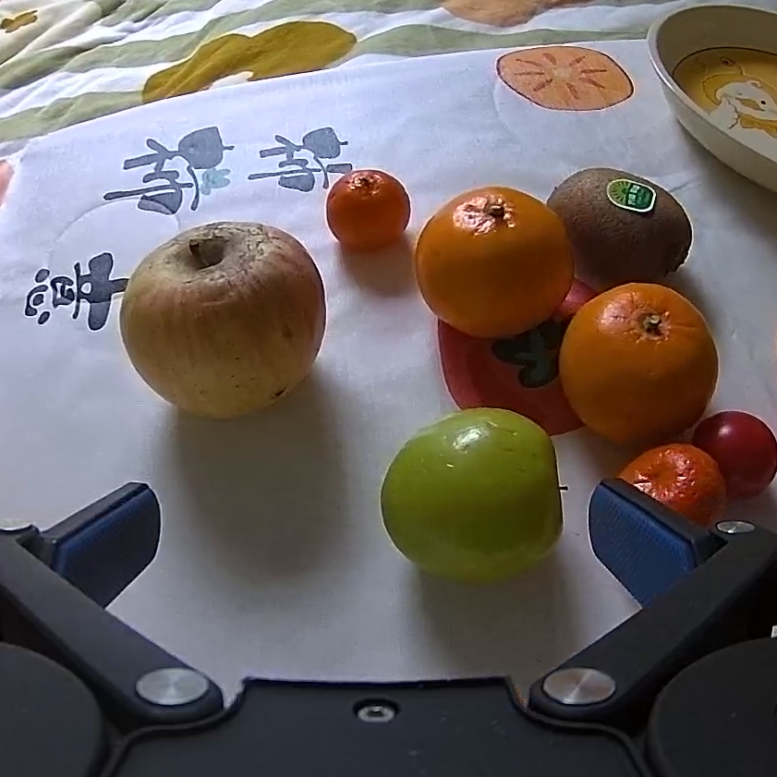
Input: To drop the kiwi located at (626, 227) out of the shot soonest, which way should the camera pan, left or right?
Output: Left
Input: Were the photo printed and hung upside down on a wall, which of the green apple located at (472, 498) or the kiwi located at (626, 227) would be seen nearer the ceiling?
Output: The green apple
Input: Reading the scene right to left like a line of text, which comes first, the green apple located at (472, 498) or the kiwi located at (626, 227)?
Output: The kiwi
